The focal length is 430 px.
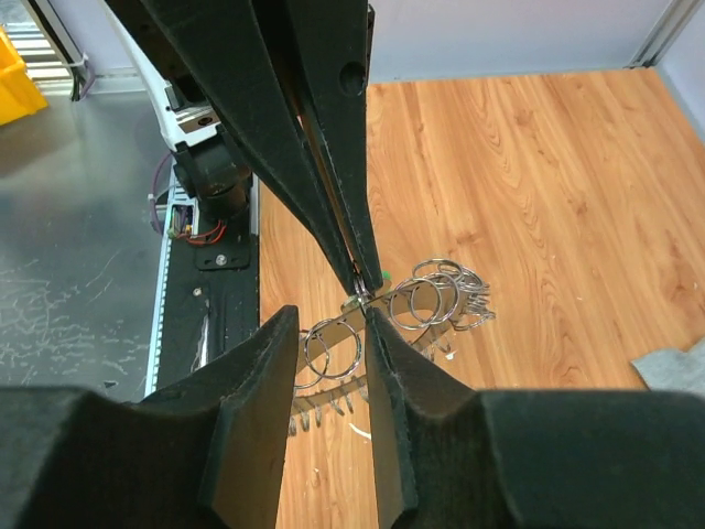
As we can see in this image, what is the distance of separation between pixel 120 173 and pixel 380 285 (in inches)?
23.86

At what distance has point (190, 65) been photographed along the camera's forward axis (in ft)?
0.335

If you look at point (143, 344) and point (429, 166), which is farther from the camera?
point (429, 166)

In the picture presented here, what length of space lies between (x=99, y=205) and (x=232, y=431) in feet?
2.126

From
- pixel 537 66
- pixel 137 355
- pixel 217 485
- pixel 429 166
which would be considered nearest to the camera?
pixel 217 485

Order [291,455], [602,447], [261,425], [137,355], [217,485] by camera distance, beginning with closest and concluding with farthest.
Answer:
[602,447] < [217,485] < [261,425] < [291,455] < [137,355]

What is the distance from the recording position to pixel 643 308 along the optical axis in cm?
54.5

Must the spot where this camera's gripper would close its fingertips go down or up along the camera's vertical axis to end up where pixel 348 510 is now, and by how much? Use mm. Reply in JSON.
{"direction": "down", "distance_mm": 235}

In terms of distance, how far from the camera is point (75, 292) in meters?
0.540

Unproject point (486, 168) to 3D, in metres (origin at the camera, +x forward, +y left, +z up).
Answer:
(0.650, -0.208, 0.142)

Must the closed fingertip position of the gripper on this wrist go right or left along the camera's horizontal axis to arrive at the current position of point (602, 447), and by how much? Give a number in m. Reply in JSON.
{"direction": "right", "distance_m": 0.025}

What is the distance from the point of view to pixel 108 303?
535mm

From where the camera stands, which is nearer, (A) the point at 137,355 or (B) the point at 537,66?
(A) the point at 137,355

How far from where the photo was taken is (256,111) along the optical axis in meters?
0.116

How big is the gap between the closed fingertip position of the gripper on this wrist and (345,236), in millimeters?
29

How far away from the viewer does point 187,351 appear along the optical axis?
507 millimetres

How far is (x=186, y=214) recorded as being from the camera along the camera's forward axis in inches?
23.69

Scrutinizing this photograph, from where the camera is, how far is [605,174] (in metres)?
0.648

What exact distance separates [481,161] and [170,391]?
0.651 m

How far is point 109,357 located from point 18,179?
0.333m

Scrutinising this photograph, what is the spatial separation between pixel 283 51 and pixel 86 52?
769 millimetres

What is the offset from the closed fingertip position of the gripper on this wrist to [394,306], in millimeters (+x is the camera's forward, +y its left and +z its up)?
(26, -25, 1)

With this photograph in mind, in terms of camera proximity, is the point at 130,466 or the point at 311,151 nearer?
the point at 130,466

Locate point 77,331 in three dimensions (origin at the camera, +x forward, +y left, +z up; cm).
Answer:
(51.7, 33.1, -8.5)

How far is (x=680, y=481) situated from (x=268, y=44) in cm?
11.6

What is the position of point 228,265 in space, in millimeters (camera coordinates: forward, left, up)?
(558, 157, -4)

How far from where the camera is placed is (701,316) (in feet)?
1.772
